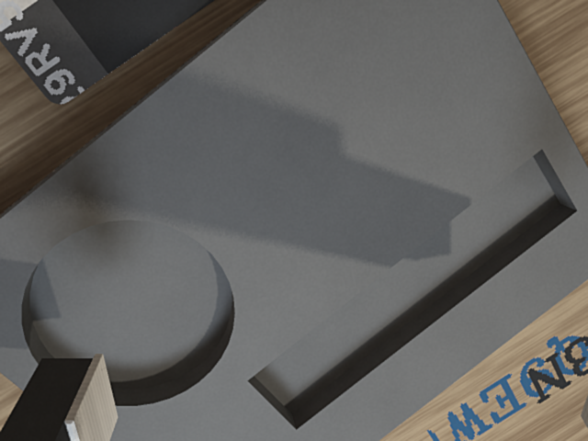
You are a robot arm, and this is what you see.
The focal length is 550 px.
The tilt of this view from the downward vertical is 21 deg.
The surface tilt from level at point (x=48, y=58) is 0 deg.
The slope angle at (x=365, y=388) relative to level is 0 deg.
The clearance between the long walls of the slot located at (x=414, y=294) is 0.02 m.
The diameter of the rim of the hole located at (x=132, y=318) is 0.05 m.
